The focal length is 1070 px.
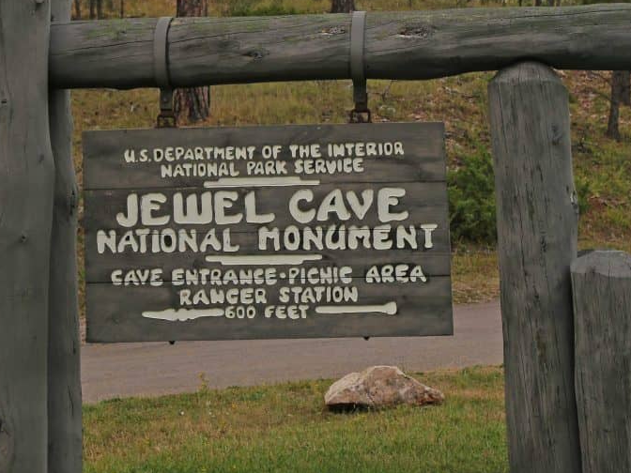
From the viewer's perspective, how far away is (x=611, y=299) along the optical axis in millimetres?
4665

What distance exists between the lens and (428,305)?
191 inches

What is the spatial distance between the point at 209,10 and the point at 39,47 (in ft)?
74.0

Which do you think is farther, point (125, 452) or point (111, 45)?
point (125, 452)

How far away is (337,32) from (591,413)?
2021mm

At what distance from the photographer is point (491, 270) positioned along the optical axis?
1462cm

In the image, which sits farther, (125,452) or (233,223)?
(125,452)

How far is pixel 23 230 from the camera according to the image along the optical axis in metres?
4.69

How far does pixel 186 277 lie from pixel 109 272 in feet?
1.20

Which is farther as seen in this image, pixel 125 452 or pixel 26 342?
pixel 125 452

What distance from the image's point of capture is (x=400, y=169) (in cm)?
486

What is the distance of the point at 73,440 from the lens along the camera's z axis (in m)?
5.10

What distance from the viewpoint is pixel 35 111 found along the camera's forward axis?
4.74 m

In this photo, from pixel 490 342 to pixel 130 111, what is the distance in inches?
376

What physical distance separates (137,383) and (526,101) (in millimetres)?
5400

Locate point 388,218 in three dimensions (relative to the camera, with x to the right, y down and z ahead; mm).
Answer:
(329, -83, 4862)

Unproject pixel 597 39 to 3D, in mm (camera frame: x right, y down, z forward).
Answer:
(1239, -865, 4746)

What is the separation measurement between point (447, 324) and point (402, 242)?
0.42 m

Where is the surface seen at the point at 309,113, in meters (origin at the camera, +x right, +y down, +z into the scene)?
(-0.11, -2.13, 18.46)

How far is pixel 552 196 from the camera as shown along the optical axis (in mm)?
4766

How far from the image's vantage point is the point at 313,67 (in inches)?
191
